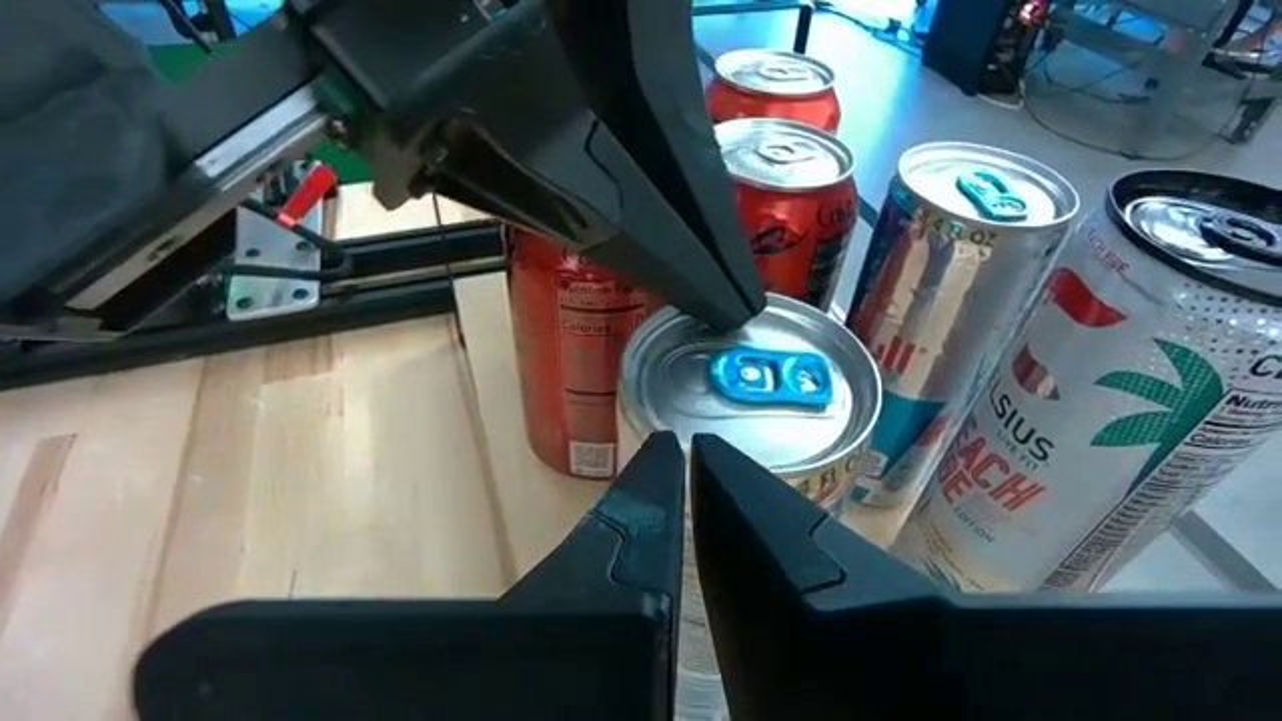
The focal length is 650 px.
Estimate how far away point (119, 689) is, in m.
0.25
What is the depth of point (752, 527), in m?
0.07
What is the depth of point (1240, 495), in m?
1.32
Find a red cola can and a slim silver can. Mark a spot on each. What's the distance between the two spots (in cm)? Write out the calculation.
Red cola can: at (790, 163), depth ≈ 22.4 cm
Slim silver can: at (982, 207), depth ≈ 18.5 cm
Difference in the image plane ≈ 5.2 cm
Depth difference = 22.4 - 18.5 = 3.9 cm
Distance = √(difference in the image plane² + depth difference²) = √(5.2² + 3.9²) = 6.5 cm
